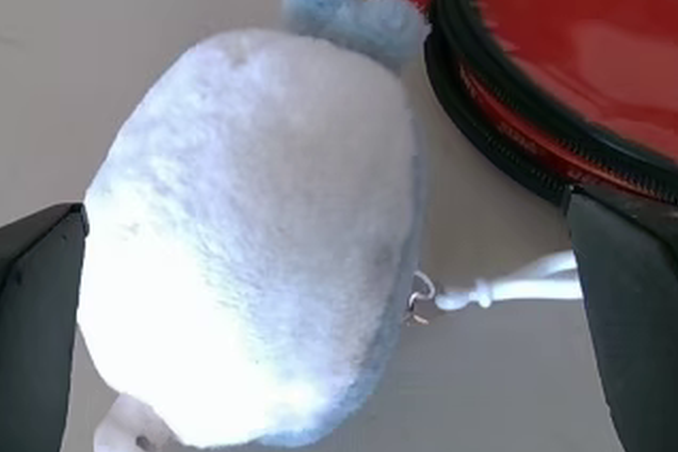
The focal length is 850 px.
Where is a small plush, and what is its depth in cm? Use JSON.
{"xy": [254, 233], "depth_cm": 16.1}
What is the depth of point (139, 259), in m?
0.167
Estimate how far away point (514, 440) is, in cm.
19.5
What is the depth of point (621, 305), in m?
0.104
